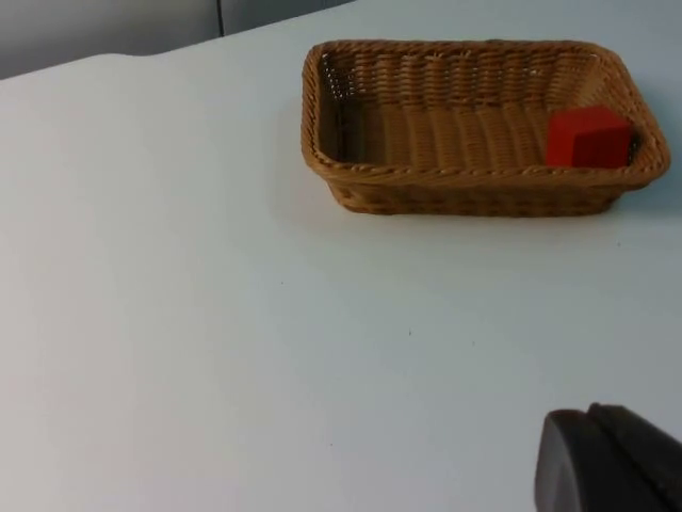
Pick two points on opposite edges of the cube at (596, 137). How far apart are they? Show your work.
Real span ≈ 6.9 cm
Edge pixels: (548, 137), (633, 137)
Span in the image = 633 - 548 = 85 px
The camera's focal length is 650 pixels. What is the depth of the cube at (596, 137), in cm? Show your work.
Distance = focal length * real span / span in the image = 650 * 6.9 / 85 = 52.8 cm
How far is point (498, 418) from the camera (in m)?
0.442
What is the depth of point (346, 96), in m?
0.653
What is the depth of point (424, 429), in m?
0.434
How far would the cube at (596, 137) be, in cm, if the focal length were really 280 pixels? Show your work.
Distance = focal length * real span / span in the image = 280 * 6.9 / 85 = 22.7 cm
